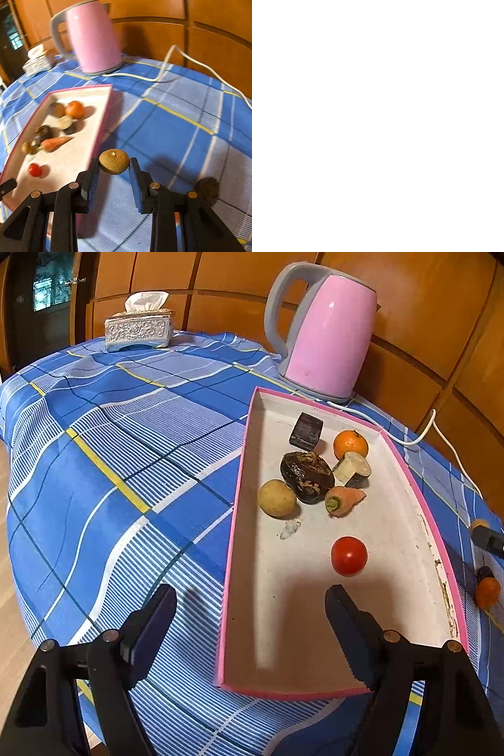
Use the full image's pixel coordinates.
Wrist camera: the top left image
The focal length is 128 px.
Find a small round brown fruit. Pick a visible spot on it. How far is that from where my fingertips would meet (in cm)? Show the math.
Where the fingertips would meet: pixel (115, 162), depth ≈ 12.9 cm
Small round brown fruit: pixel (114, 162), depth ≈ 11.3 cm
Forward = object depth − fingertip depth = 11.3 − 12.9 = -1.6 cm
Right of the fingertips ≈ -0.1 cm
Down from the fingertips ≈ -0.5 cm
Straight-line distance = √(forward² + right² + down²) = √((-1.6)² + (-0.1)² + (-0.5)²) = 1.7 cm
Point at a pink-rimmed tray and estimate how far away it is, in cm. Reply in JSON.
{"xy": [103, 115], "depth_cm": 21.7}
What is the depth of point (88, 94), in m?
0.295
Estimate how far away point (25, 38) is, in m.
1.206
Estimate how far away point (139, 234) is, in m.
0.118
